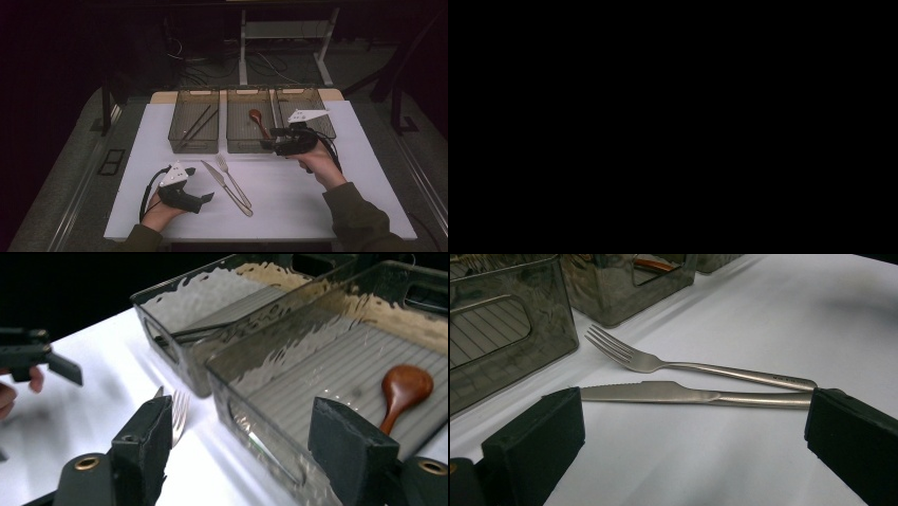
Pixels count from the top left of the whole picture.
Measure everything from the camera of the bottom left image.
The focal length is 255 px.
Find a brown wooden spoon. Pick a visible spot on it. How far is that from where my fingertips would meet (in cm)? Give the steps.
Where the fingertips would meet: pixel (235, 409), depth ≈ 11.2 cm
Brown wooden spoon: pixel (404, 391), depth ≈ 24.2 cm
Ahead = object depth − fingertip depth = 24.2 − 11.2 = 13.0 cm
Right of the fingertips ≈ 17.1 cm
Down from the fingertips ≈ -0.9 cm
Distance = √(ahead² + right² + down²) = √(13.0² + 17.1² + (-0.9)²) = 21.5 cm
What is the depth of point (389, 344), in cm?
30.5
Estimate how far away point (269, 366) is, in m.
0.279
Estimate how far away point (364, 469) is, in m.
0.069
